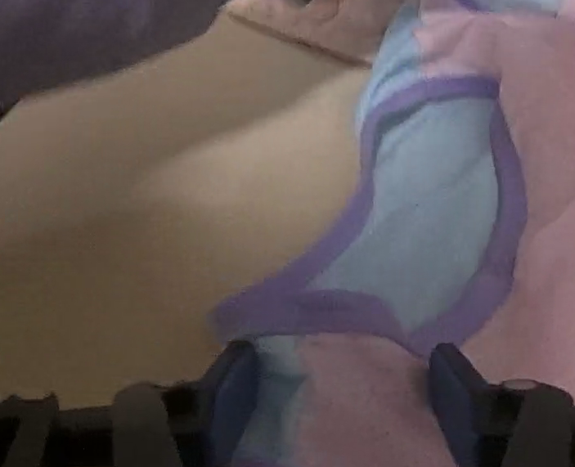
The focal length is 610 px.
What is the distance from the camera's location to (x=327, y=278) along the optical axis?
0.205m

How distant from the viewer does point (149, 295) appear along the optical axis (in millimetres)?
206

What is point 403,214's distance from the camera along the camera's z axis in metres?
0.230

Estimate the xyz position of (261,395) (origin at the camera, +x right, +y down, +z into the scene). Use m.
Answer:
(-0.008, 0.047, 0.172)

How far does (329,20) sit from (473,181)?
0.574ft

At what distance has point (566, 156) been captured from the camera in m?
0.257

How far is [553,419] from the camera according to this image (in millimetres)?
80

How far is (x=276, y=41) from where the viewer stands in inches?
14.46

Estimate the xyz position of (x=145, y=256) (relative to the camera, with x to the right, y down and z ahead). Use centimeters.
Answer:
(-5.3, 0.9, 22.1)

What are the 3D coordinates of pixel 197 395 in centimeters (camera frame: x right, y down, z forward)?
(-1.6, 2.8, 10.2)

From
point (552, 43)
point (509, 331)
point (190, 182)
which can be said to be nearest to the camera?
point (509, 331)

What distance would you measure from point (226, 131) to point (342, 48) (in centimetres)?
9.9

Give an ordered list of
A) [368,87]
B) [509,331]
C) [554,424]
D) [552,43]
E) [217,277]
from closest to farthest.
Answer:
1. [554,424]
2. [509,331]
3. [217,277]
4. [368,87]
5. [552,43]

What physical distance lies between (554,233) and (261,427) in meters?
0.134

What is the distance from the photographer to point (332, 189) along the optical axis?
249mm

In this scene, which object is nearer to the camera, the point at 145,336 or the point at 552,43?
the point at 145,336

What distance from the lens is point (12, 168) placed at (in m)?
0.271

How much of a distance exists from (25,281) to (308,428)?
12.0 cm

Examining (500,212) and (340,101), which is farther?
(340,101)

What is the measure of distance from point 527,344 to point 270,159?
0.452 feet

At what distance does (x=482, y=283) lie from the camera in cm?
19.9

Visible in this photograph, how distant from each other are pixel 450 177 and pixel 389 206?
0.105ft

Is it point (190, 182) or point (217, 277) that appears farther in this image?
point (190, 182)
